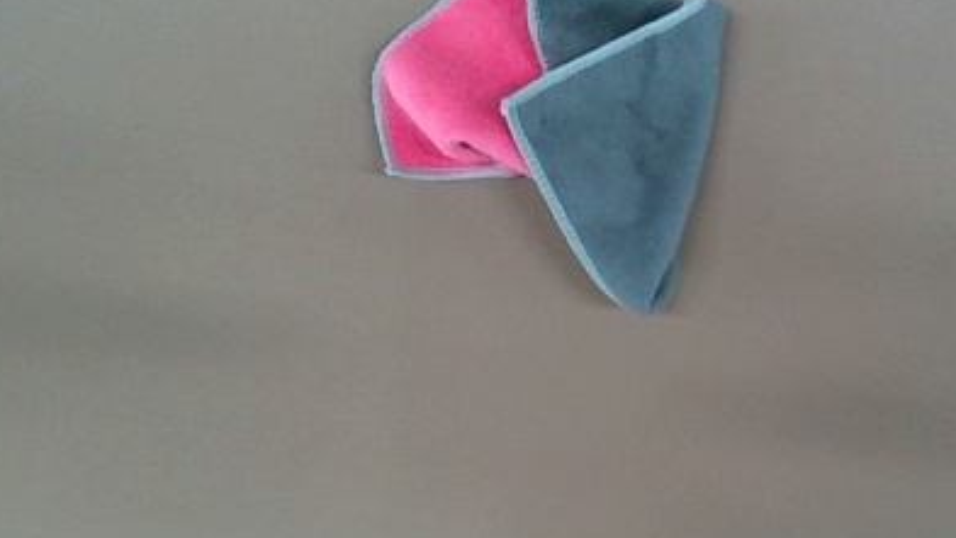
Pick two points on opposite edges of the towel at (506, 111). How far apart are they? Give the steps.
True size: about 17.8 cm
Edge pixels: (374, 79), (703, 159)
Size in pixels = sqrt((703 - 374)^2 + (159 - 79)^2) = 339 px
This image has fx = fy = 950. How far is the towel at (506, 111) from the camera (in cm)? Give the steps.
Depth = focal length * true size / size in pixels = 950 * 17.8 / 339 = 49.9 cm
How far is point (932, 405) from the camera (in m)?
0.56
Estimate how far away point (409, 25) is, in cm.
49.3
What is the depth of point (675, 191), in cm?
50.5
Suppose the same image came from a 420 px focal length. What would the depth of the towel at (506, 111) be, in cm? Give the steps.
Depth = focal length * true size / size in pixels = 420 * 17.8 / 339 = 22.1 cm
